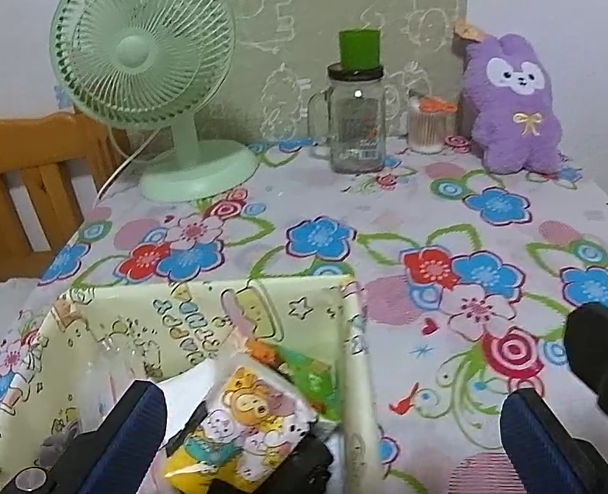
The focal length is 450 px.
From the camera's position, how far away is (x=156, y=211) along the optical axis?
56.4cm

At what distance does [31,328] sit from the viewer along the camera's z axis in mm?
389

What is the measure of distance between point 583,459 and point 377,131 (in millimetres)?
530

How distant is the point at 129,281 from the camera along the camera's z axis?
0.444 metres

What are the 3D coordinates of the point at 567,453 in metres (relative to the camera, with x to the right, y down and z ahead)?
(0.054, 0.042, 0.075)

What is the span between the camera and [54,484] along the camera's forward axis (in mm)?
72

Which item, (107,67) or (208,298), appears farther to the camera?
(107,67)

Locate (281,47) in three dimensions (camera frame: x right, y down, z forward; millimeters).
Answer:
(-36, -303, 641)

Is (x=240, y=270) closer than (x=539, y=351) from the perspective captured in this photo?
No

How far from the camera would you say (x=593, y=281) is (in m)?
0.379

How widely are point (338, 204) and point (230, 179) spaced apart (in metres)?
0.154

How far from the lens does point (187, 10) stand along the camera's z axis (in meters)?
0.416

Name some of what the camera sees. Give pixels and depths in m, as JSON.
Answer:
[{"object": "green fan", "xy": [151, 65], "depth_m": 0.438}, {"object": "purple plush bunny", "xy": [513, 101], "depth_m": 0.549}, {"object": "green lid", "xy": [360, 50], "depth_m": 0.515}, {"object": "flowery cloth", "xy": [473, 219], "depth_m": 0.485}]

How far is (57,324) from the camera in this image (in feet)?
0.841

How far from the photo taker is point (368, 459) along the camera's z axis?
16.7 cm

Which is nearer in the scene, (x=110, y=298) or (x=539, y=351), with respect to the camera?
(x=110, y=298)

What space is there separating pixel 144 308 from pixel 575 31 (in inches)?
29.00

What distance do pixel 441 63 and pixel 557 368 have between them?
1.674 feet
